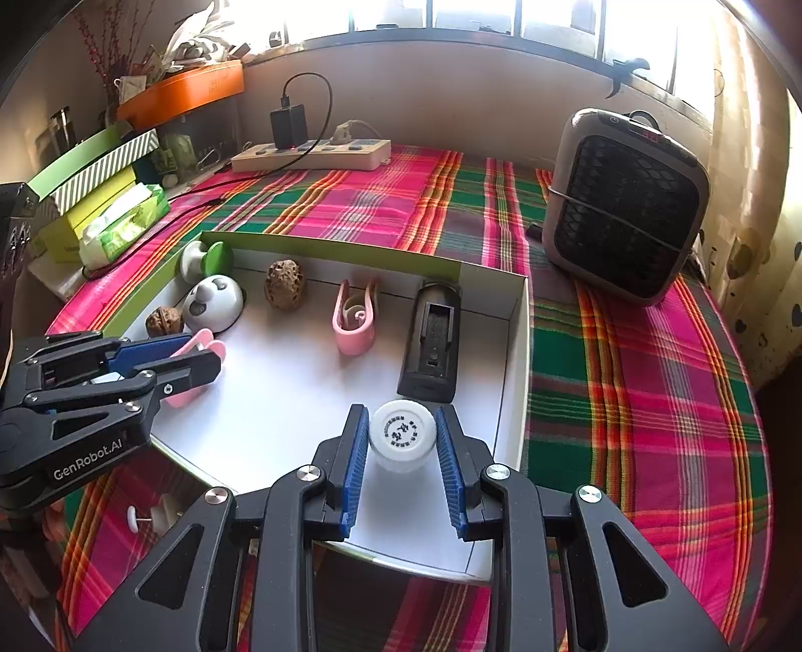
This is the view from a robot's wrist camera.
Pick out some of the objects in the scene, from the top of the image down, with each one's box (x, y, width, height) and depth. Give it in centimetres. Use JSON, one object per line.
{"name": "black power adapter", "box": [270, 93, 38, 57], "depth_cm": 34.4}
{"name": "gray portable heater", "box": [542, 109, 167, 196], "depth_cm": 14.5}
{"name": "white power strip", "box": [231, 139, 160, 33], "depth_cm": 33.8}
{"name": "white green box", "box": [106, 232, 424, 351], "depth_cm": 15.2}
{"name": "brown walnut", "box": [264, 259, 42, 51], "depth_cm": 16.8}
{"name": "white round toy", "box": [182, 275, 62, 59], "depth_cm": 16.9}
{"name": "black plastic device", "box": [397, 282, 64, 121], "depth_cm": 13.5}

